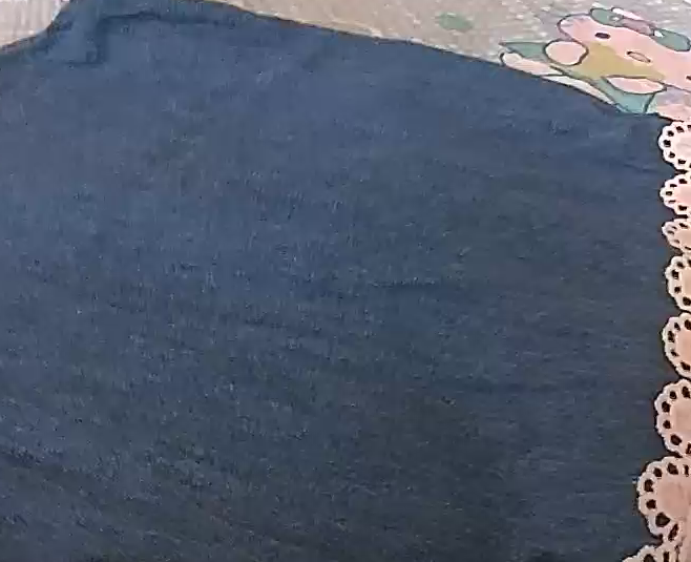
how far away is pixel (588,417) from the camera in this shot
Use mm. approx. 126 millimeters
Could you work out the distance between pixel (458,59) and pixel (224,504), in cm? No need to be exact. approx. 17 centimeters
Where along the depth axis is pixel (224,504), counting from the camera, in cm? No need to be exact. approx. 12 centimeters
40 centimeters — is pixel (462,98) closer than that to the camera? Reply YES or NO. YES
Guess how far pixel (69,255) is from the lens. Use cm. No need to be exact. approx. 17 centimeters
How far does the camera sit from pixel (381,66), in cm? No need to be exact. approx. 22 centimeters
